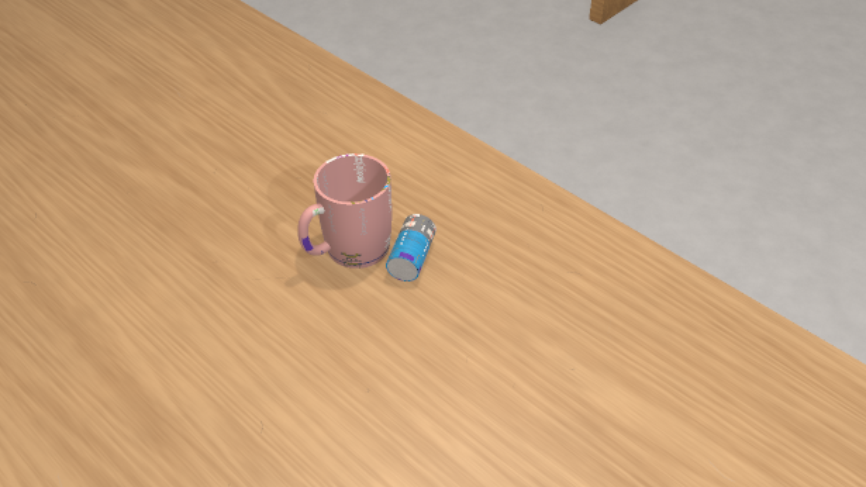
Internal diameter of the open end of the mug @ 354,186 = 6.5 cm
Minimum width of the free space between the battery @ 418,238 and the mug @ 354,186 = 0.7 cm
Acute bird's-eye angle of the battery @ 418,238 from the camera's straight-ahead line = 16°
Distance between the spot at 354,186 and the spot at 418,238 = 8.5 cm
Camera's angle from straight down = 45°
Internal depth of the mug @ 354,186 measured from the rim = 8.6 cm
